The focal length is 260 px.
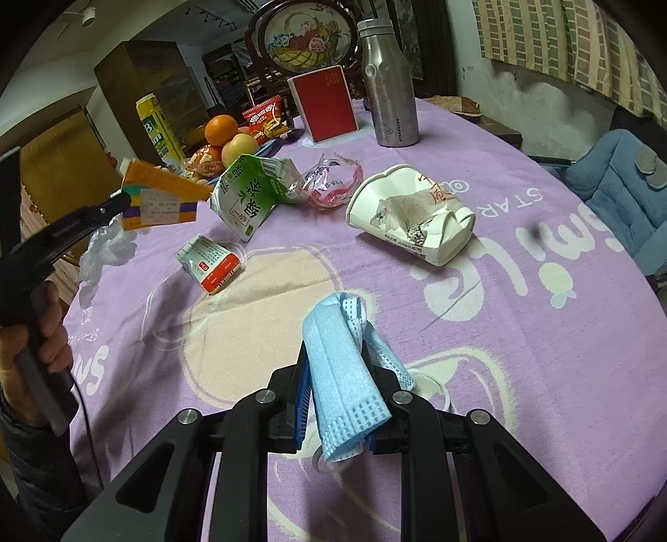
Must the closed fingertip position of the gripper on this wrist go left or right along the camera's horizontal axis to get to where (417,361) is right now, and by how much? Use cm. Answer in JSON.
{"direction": "right", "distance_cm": 5.0}

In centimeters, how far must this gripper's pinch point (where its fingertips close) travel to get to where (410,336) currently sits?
5.7

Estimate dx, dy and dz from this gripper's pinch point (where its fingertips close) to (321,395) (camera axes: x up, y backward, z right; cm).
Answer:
(-0.1, 4.8, -0.5)

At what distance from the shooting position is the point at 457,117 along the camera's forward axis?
0.381 meters

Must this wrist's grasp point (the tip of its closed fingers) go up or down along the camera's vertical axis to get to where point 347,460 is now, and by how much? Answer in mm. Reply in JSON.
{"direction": "down", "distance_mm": 62}

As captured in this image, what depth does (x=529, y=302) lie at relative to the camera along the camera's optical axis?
144mm

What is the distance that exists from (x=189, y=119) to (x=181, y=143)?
1036 mm

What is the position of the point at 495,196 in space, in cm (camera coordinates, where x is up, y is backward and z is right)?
(9.2, -22.0, 16.8)

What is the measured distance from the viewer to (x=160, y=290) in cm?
27.2

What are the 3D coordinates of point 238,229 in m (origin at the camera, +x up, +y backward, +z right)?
(0.061, -0.271, -0.108)

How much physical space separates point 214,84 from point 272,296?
5.071m

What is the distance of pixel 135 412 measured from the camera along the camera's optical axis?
16.7 cm

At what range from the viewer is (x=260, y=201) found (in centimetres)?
28.8

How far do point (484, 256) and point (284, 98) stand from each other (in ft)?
1.739

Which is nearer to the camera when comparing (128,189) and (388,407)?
(388,407)

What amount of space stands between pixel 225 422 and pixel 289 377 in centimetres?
3.0

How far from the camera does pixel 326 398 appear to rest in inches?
3.12

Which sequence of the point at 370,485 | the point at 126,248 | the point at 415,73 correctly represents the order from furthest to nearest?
1. the point at 415,73
2. the point at 126,248
3. the point at 370,485

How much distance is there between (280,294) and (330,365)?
13.4 cm

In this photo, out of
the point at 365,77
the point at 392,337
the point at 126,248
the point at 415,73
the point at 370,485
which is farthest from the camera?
the point at 415,73

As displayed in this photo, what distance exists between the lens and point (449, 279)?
0.582 ft

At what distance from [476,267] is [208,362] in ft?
0.742

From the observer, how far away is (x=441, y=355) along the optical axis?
0.145m

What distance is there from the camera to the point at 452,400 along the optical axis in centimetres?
12.6

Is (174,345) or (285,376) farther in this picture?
(174,345)

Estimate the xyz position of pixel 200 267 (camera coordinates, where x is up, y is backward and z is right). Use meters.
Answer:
(0.017, -0.235, -0.135)

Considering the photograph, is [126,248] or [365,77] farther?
[365,77]
